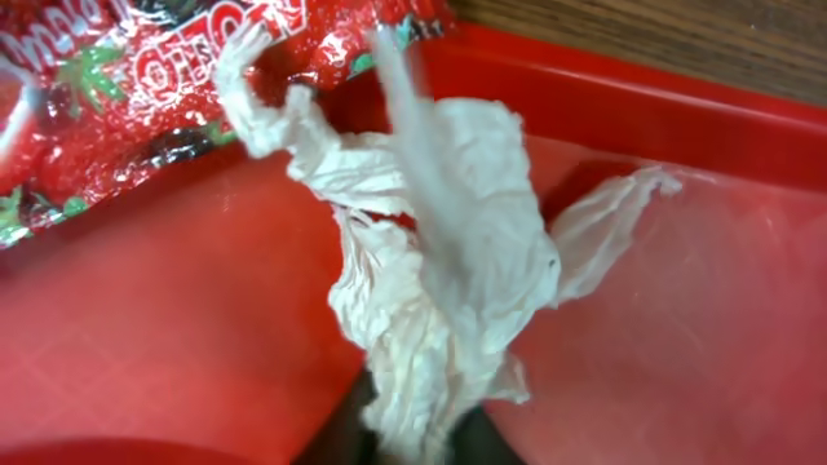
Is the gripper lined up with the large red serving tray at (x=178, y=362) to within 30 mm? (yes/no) No
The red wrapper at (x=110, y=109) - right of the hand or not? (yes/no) No
